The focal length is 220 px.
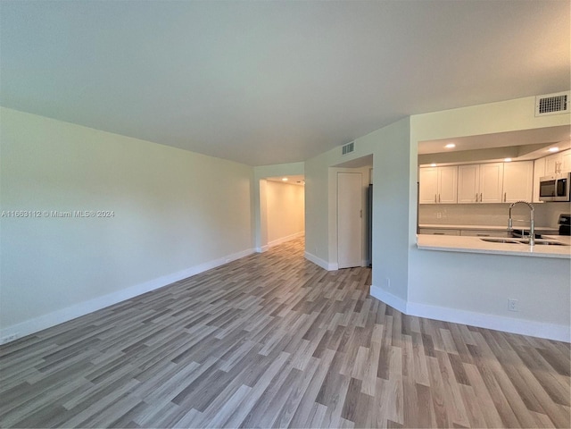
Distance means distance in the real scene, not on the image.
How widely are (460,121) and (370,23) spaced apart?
2.03 meters

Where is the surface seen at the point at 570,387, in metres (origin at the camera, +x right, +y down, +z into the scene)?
(2.29, 1.39, 1.77)

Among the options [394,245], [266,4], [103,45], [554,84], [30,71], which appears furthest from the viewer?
[394,245]

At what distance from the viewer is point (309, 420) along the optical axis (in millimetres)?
1549

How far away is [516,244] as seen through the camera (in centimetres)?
279

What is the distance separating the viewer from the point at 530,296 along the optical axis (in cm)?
246

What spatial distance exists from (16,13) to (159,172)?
9.73 feet

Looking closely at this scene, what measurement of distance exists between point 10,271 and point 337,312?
158 inches

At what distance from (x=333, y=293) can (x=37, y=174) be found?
441cm

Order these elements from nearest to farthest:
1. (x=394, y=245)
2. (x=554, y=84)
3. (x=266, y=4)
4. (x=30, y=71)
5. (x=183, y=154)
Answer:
(x=266, y=4), (x=30, y=71), (x=554, y=84), (x=394, y=245), (x=183, y=154)

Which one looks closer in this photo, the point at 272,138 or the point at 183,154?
the point at 272,138

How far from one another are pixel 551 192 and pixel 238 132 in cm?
530

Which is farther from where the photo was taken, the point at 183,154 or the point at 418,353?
the point at 183,154

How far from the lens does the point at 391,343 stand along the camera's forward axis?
7.82 feet

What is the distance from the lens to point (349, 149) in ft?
13.4

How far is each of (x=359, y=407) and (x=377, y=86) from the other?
271cm

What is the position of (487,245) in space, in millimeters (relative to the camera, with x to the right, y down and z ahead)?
(2513, 383, 2732)

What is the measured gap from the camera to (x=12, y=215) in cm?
254

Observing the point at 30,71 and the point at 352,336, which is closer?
the point at 30,71

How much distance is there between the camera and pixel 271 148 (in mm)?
4449

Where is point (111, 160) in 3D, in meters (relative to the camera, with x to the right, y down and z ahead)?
(-2.70, -0.84, 3.41)

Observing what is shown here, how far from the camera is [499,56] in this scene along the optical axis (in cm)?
167

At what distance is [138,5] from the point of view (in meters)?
1.21
